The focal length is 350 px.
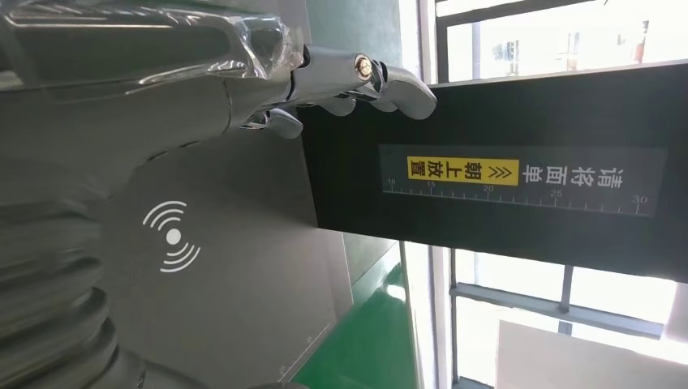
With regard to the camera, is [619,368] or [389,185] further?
[619,368]

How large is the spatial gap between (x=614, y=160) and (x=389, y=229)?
0.193 m

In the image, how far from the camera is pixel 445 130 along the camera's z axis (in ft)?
0.953

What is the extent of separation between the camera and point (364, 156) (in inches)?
13.46

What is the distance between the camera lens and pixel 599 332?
2675 millimetres

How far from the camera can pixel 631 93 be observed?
21.8 centimetres

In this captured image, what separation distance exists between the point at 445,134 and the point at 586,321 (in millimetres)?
3186

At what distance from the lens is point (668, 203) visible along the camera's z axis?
227mm

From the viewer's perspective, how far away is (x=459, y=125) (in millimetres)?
282

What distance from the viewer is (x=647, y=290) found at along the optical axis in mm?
2520

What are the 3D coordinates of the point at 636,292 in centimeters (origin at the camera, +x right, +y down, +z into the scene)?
(215.8, 70.5, 256.1)

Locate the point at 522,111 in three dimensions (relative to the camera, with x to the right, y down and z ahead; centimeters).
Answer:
(13.0, -6.3, 25.4)

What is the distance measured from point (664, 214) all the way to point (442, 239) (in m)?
0.158

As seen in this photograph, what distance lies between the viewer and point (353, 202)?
370 mm

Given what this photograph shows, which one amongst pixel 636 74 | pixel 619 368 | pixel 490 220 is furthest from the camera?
pixel 619 368

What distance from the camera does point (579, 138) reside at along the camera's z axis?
24.1cm

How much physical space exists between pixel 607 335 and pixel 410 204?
3.201 metres

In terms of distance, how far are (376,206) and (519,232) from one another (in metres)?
0.132

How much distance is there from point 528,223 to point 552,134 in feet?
0.238

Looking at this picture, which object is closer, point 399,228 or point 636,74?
point 636,74

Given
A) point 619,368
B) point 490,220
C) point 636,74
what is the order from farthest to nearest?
point 619,368 → point 490,220 → point 636,74

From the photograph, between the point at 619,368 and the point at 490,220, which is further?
the point at 619,368

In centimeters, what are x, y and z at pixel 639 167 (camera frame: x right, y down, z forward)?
(19.5, -2.0, 22.9)
